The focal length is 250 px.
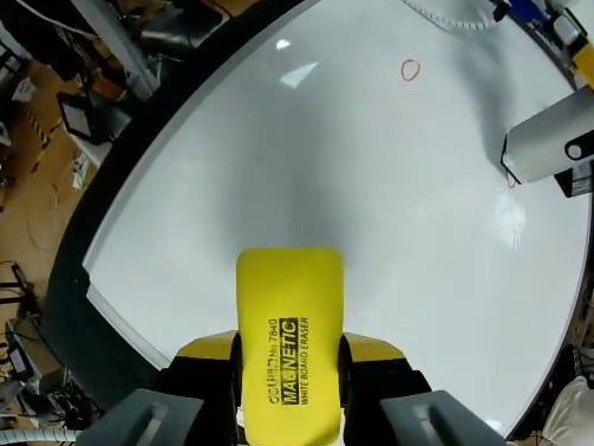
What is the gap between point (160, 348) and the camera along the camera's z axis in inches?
6.78

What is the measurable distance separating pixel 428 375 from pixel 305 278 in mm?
182

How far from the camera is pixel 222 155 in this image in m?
0.195

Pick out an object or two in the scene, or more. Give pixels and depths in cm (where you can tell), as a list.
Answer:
- faint red trace [511,179]
- yellow eraser [287,330]: 9.3 cm

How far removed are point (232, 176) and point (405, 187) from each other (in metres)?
0.143

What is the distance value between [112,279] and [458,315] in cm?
31.9

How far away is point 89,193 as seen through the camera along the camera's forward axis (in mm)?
193

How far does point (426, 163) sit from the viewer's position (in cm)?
19.8

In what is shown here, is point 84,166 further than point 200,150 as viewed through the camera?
Yes

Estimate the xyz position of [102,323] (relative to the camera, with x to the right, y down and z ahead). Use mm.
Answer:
(-190, 97, 173)

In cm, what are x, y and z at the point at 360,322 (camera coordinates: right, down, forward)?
(5.0, 7.7, 18.0)

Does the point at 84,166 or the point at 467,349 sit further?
the point at 84,166

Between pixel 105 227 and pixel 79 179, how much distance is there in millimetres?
1273

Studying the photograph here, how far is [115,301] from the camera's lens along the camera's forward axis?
0.577 feet

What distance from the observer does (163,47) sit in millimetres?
778

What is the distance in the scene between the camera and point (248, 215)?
189 mm

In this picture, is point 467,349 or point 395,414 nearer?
point 395,414

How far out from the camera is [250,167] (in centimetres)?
19.4
